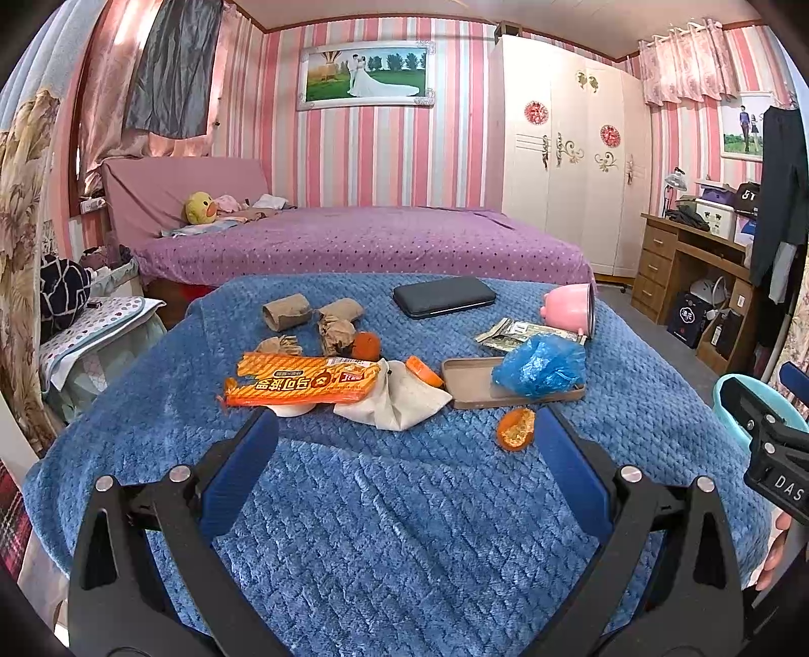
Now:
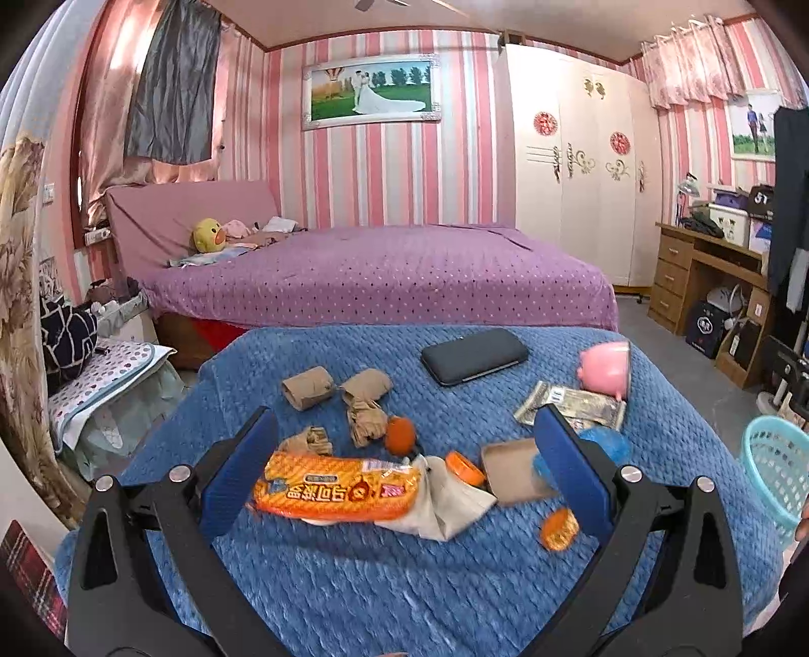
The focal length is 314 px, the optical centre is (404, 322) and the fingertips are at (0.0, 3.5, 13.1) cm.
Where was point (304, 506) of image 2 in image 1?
[270, 395]
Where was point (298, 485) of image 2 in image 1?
[267, 379]
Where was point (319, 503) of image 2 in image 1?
[284, 392]
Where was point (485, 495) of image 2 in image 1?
[441, 393]
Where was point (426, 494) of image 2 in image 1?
[384, 388]
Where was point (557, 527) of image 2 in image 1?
[513, 424]
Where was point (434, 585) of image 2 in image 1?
[386, 470]
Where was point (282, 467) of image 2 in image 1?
[254, 366]
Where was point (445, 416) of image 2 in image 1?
[411, 339]
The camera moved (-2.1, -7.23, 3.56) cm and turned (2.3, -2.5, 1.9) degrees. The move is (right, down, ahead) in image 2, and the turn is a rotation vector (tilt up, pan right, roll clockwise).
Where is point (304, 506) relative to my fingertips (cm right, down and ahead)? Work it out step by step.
Same point in image 1: (270, 395)
Lens distortion: too large to triangulate
Depth by eye ~ 21.0 cm
Right of the camera ~ -8.0 cm
Down from the camera ~ 14.8 cm
Offset = (right, down, depth) - fingertips = (-8.0, 14.8, 21.0) - (0.0, 3.5, 13.1) = (-8.0, 11.3, 7.9) cm
Between the fingers? no
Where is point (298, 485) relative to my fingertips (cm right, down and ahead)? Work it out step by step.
Same point in image 1: (267, 379)
Lens distortion: too large to triangulate
Depth by eye ~ 22.7 cm
Right of the camera ~ -8.9 cm
Down from the camera ~ 13.8 cm
Offset = (right, down, depth) - fingertips = (-8.9, 13.8, 22.7) - (0.0, 3.5, 13.1) = (-8.9, 10.3, 9.6) cm
Between the fingers? no
